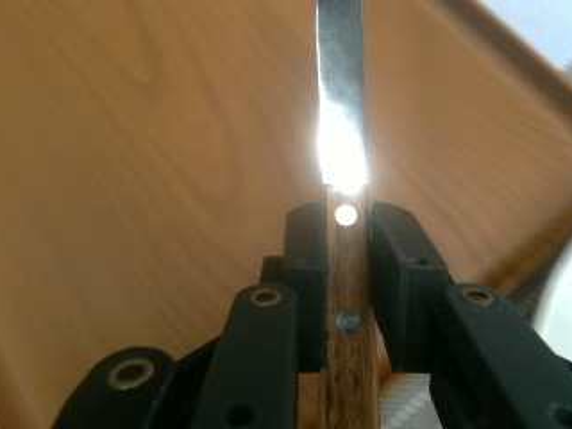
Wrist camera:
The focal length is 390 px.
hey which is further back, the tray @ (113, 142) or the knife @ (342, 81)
tray
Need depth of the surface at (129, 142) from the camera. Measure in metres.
0.187
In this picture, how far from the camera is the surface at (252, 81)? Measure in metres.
0.188
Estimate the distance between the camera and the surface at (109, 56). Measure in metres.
0.201
